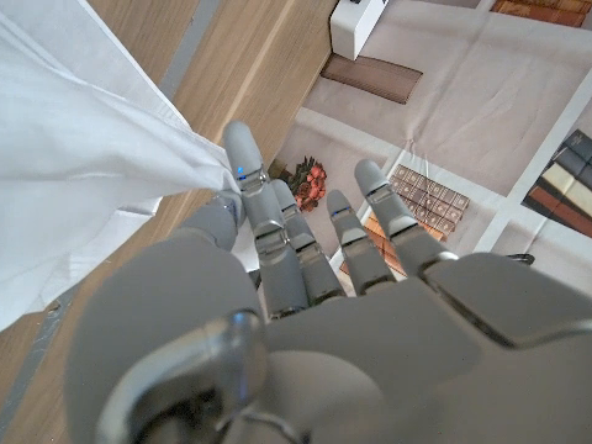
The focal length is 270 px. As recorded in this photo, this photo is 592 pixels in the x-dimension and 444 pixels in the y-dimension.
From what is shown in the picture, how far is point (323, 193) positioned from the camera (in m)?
0.46

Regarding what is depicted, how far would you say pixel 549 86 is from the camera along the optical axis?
1.269 ft

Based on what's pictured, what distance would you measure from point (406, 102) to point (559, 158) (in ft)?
0.65

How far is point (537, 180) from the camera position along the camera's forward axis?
382 millimetres

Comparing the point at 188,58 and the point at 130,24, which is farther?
the point at 188,58

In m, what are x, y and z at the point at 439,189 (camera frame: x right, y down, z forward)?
(0.203, -0.042, 0.412)

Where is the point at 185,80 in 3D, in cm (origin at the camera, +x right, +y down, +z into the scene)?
(-10.2, -12.0, 24.8)

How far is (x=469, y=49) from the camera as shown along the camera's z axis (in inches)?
16.55

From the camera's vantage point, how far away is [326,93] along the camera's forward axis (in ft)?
1.58

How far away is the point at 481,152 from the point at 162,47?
40.8 centimetres

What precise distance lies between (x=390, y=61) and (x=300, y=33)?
16.4 cm

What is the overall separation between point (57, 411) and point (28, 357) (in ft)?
0.43

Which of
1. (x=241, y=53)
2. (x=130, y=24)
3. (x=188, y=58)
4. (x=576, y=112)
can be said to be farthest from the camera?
(x=576, y=112)

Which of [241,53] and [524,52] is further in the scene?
[524,52]

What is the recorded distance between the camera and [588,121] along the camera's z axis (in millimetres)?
372

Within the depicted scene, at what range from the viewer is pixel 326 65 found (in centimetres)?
49.1

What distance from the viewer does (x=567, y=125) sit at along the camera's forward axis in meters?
0.38
